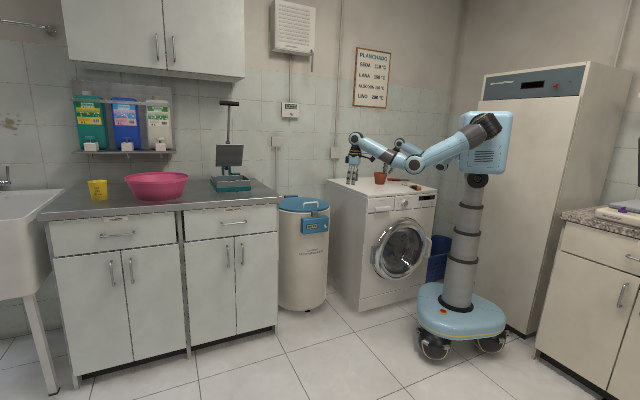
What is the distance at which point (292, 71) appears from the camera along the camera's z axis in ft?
6.97

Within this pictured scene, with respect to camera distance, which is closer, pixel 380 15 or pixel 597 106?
pixel 597 106

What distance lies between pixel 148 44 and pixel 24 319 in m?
1.71

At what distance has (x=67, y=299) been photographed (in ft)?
4.36

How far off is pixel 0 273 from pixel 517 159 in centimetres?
258.1

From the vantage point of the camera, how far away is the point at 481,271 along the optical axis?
2112 mm

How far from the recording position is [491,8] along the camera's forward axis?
242.6cm

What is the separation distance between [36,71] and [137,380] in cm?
163.2

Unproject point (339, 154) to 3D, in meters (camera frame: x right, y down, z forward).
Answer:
(0.153, -0.357, 2.410)

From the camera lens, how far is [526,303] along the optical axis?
185.4 centimetres

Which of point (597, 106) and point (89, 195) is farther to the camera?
point (597, 106)

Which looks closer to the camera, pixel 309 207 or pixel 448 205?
pixel 309 207

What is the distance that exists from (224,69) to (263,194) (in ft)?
2.35

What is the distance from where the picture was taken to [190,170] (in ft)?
6.50

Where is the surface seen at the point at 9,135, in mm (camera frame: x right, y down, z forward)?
(-1583, -329, 1565)

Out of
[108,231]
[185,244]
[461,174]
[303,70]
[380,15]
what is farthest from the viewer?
[461,174]

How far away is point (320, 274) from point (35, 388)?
1.53 m

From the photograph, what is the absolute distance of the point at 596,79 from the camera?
5.148ft

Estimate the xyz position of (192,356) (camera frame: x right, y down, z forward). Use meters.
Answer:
(-0.699, 0.858, 1.684)

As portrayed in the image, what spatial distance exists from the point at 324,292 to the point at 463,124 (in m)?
1.40

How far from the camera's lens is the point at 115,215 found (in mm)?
1325

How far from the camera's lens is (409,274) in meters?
2.18

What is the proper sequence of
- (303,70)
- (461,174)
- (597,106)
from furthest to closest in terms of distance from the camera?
(461,174), (303,70), (597,106)
